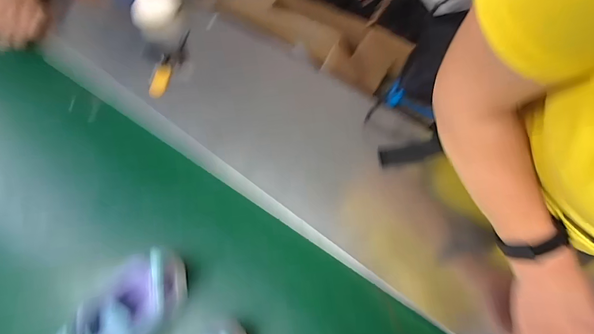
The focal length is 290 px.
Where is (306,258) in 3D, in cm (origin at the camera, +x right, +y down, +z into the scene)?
(1.7, 15.3, 48.3)

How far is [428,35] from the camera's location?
75.4cm

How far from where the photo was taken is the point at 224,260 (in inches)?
18.62

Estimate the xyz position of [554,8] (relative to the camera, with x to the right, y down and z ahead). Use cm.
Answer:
(13.8, -8.5, 15.5)

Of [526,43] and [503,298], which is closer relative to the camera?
[526,43]

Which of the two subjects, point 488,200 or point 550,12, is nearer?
point 550,12

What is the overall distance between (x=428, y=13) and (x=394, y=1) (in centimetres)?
17.3

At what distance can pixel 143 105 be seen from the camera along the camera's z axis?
0.478m

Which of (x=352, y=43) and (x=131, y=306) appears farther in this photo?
(x=352, y=43)

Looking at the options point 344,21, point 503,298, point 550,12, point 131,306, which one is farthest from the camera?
point 344,21

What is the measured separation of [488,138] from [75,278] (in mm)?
568

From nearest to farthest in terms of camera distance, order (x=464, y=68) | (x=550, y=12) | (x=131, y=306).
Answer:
(x=550, y=12), (x=464, y=68), (x=131, y=306)

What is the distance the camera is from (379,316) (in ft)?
1.340

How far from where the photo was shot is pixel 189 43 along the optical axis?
518 mm

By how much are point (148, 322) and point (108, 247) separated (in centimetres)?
18.9

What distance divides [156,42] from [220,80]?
0.143m

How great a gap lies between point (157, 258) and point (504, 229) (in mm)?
388

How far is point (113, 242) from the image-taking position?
1.519 ft

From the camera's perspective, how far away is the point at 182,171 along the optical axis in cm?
50.4

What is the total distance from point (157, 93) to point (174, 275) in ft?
0.974

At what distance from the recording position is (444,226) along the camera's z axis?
1.494 feet

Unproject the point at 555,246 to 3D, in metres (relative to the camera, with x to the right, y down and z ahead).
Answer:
(0.258, 0.079, 0.289)

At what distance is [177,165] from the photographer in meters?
0.503
